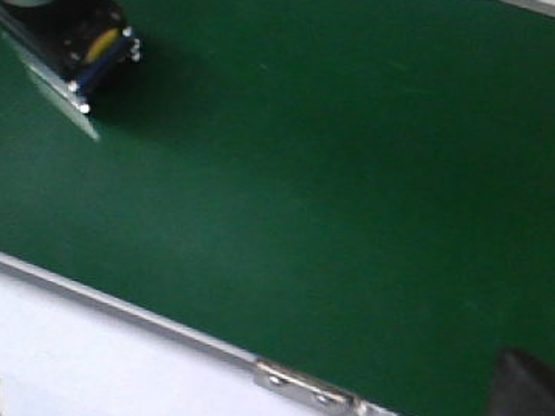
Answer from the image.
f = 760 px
Tell me the distance between the camera and point (x=224, y=325).
[A] 19.2in [B] 9.5in [C] 38.8in [D] 78.2in
Answer:
B
Can you tell how far point (x=329, y=354) is from the camera?
[A] 9.5in [B] 5.9in [C] 15.2in [D] 3.7in
Answer:
A
distance from camera to point (x=299, y=134)?
[A] 10.3in [B] 2.9in [C] 5.5in [D] 19.4in
Answer:
A
What distance separates point (x=256, y=163) from the camera?
[A] 19.0in [B] 10.2in
Answer:
B
Estimate how far from the lens point (x=53, y=93) is.
[A] 10.4in [B] 5.0in [C] 2.4in [D] 1.2in
Answer:
A
Estimate the camera's range to point (x=163, y=19).
[A] 21.7in [B] 15.3in [C] 10.8in [D] 7.6in
Answer:
C
Give me the range from the camera to point (x=275, y=381).
[A] 4.5in [B] 9.6in [C] 2.1in
Answer:
B
